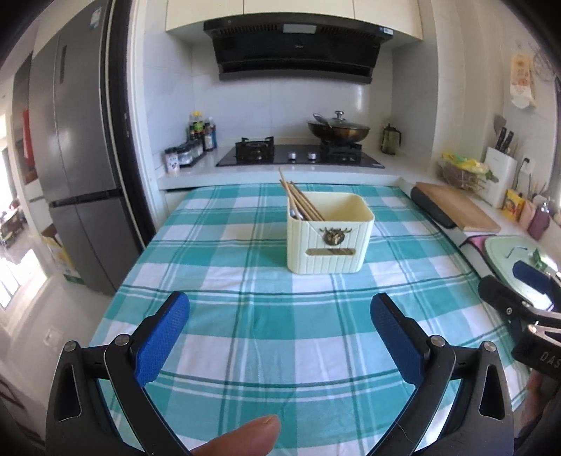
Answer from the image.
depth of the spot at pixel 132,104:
55.5 cm
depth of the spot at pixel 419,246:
48.5 cm
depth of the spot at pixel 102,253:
95.3 cm
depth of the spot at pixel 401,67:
84.8 cm
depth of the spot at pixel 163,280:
40.6 cm
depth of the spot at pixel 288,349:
29.3 cm
